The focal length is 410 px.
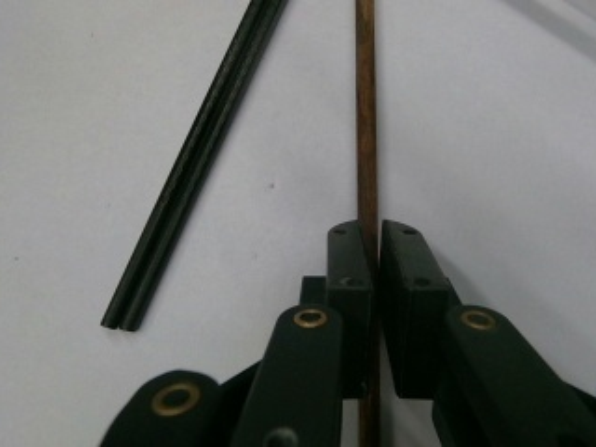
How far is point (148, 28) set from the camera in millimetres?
149

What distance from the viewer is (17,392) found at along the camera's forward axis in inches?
4.27

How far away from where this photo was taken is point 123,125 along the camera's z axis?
0.135m

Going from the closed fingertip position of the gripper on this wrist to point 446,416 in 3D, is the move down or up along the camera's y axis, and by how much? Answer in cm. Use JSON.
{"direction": "down", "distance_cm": 2.7}

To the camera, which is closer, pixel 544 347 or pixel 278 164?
pixel 544 347

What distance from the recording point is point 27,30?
0.156 meters

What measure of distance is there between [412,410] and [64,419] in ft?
0.279

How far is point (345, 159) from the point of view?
12.1 cm

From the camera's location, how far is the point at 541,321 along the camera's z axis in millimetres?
101

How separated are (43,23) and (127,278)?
109 mm

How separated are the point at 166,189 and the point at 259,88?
0.146 feet

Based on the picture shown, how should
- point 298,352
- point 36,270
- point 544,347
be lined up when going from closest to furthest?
point 298,352, point 544,347, point 36,270

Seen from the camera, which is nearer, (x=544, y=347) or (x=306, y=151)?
(x=544, y=347)

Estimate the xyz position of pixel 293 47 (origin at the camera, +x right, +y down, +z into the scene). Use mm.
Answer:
(-1, -60, 138)

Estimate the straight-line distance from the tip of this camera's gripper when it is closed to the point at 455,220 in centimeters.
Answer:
2.8

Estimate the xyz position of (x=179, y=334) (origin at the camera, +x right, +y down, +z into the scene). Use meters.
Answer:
(-0.031, 0.029, 0.108)

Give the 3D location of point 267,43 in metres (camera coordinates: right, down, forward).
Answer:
(-0.010, -0.062, 0.141)

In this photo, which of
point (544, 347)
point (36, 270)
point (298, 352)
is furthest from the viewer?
point (36, 270)

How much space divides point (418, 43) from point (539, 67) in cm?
4.1

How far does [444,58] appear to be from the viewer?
13.0cm

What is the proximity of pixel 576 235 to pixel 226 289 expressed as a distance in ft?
0.324

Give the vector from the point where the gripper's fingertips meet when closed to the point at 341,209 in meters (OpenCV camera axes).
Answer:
(-0.005, -0.010, 0.000)

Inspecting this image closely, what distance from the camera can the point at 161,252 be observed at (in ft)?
0.383

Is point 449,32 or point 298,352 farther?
point 449,32

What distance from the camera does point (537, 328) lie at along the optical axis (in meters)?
0.101

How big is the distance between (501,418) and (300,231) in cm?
7.5

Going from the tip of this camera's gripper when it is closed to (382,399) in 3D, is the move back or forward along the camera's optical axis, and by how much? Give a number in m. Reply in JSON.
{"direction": "back", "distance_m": 0.030}
